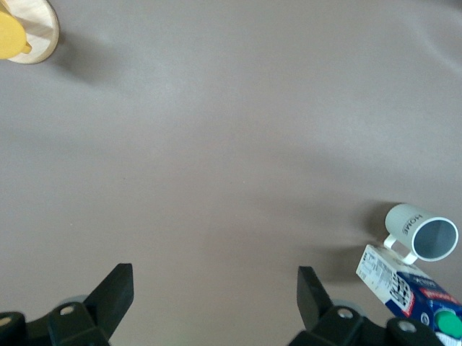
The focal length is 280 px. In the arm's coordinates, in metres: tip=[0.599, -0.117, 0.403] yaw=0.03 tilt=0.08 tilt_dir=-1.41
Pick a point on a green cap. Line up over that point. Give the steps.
Green cap: at (448, 322)
Spot straight below the gripper: (226, 172)
Error right in the picture: about 0.326 m
Error up in the picture: about -0.198 m
Picture right, in the arm's axes = (cos(yaw), sin(yaw)) = (cos(0.03), sin(0.03)) = (1.000, 0.030)
Picture up, in the arm's axes = (-sin(yaw), cos(yaw)) = (-0.030, 1.000)
Move = error right * picture right + error up * picture up = 0.326 * (1.000, 0.030) + (-0.198) * (-0.030, 1.000) = (0.332, -0.188) m
New position = tip + move = (0.599, -0.117) + (0.332, -0.188) = (0.931, -0.305) m
Length of the move = sqrt(0.332^2 + (-0.188)^2) = 0.382 m
Lined up before moving (within 0.02 m)? 0.382 >= 0.02, so no
